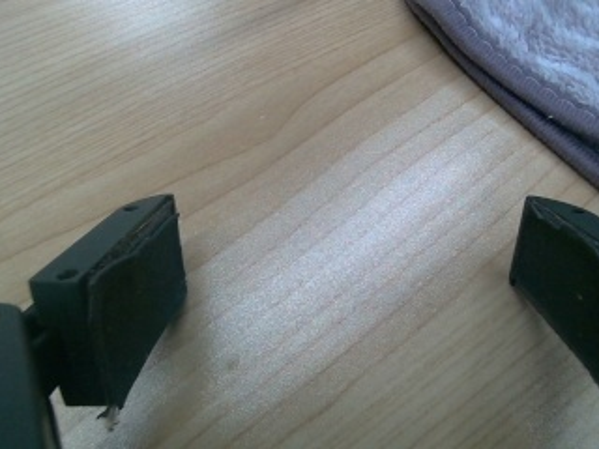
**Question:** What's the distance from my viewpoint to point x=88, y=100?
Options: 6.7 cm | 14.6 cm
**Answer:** 14.6 cm

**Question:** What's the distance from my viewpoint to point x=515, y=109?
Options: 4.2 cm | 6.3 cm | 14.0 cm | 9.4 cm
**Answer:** 14.0 cm

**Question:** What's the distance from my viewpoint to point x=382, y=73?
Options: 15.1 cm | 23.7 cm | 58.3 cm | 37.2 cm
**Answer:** 15.1 cm

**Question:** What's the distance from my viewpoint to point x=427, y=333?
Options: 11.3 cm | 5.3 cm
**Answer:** 11.3 cm

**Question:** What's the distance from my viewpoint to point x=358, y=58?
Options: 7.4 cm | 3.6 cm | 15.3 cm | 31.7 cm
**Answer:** 15.3 cm

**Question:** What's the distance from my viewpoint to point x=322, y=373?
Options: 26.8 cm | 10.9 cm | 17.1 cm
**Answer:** 10.9 cm

